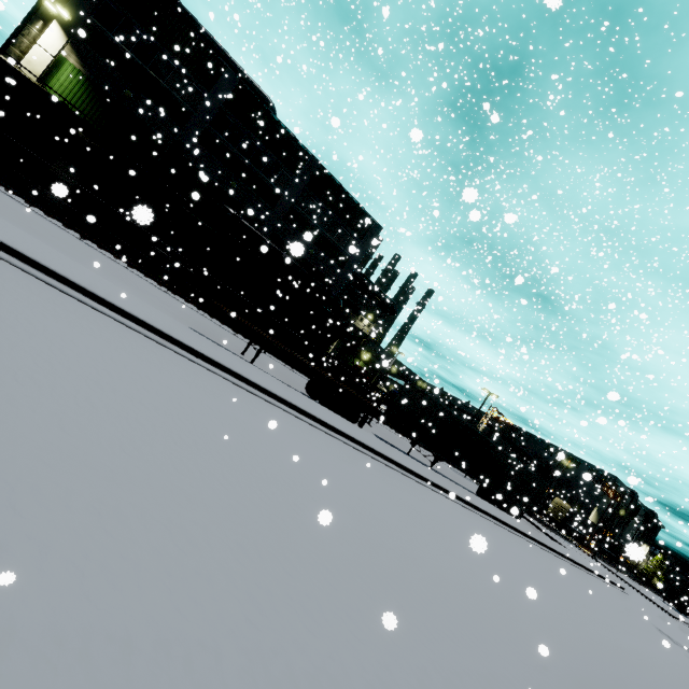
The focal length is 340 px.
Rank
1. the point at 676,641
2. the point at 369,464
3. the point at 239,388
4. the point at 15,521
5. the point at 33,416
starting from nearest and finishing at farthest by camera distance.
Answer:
the point at 15,521
the point at 33,416
the point at 239,388
the point at 369,464
the point at 676,641

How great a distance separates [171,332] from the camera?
9.86m

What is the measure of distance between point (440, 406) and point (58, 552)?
1978 cm

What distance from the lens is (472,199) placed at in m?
2.82

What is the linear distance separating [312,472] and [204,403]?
2695 millimetres

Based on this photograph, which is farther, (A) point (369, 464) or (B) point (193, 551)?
(A) point (369, 464)

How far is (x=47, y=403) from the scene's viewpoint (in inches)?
152

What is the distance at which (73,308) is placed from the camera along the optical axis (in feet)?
24.1

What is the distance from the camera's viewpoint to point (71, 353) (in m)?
5.36

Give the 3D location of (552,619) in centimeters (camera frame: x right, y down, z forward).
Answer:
(519, 685, 858)

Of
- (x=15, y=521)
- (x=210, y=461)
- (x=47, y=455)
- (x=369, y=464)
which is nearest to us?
(x=15, y=521)

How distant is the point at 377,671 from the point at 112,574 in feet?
8.52

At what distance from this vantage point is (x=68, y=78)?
70.1 ft

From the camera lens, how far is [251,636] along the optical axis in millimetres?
2789

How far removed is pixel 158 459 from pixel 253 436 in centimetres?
293

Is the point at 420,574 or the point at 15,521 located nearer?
the point at 15,521

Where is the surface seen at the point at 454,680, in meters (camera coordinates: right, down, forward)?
(1.25, 3.83, 3.92)

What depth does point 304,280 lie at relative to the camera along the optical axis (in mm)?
29406

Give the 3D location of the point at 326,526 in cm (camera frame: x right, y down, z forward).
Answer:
(-28, 287, 542)

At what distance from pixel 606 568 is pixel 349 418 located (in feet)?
153

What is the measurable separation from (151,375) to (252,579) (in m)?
4.66

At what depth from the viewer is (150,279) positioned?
18469 millimetres

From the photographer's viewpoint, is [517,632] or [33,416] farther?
[517,632]
